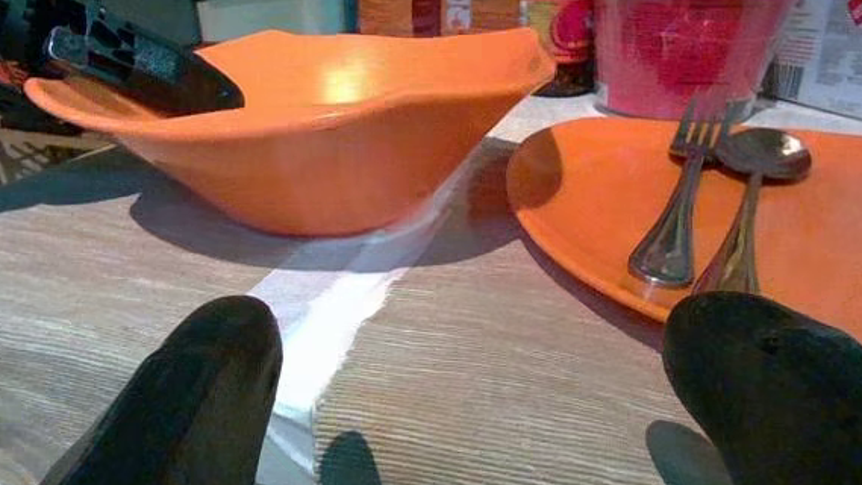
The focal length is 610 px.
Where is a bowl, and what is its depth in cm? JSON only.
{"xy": [673, 35], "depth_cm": 35.4}
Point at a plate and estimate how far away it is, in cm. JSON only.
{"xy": [590, 179], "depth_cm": 26.0}
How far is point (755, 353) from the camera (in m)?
0.078
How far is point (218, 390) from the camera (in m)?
0.073
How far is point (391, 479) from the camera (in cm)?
13.6
